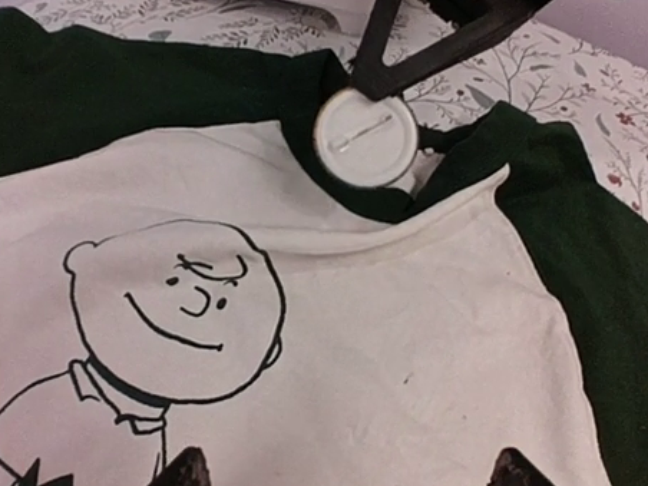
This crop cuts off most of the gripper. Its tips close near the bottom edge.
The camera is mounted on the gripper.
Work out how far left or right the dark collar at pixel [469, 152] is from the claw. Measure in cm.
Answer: right by 6.0cm
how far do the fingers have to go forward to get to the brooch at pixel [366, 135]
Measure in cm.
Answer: 13.1cm
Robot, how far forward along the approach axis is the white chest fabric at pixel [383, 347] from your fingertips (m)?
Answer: 0.091m
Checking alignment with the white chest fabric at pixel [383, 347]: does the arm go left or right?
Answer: right
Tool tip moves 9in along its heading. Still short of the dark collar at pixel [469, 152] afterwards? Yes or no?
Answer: no
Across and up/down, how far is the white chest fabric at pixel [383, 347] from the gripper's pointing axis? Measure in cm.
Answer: right by 1.3cm, then down by 3.8cm
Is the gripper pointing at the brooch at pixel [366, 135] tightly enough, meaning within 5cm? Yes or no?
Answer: yes
